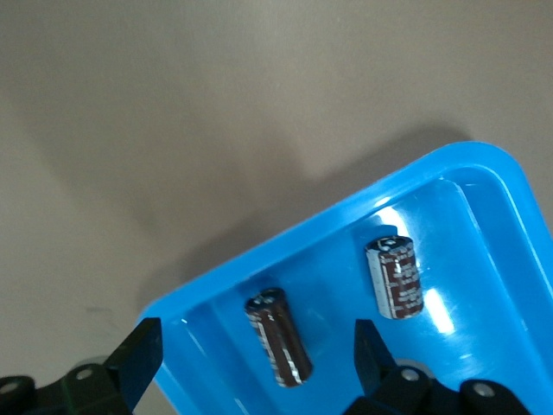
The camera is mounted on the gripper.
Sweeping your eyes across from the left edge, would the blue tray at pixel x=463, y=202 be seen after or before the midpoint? after
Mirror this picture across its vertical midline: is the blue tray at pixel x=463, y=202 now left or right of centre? left
